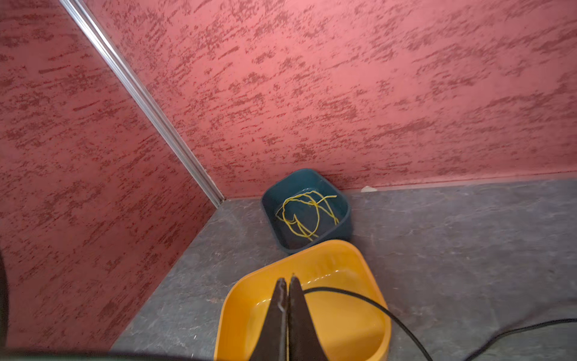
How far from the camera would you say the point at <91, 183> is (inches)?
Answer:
20.3 in
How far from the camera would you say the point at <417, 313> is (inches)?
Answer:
11.0 in
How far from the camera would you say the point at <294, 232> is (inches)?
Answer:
16.8 in
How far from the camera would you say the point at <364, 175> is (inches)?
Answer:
19.9 in
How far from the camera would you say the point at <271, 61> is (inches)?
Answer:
16.5 in
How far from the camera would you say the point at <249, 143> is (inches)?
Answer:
23.1 in
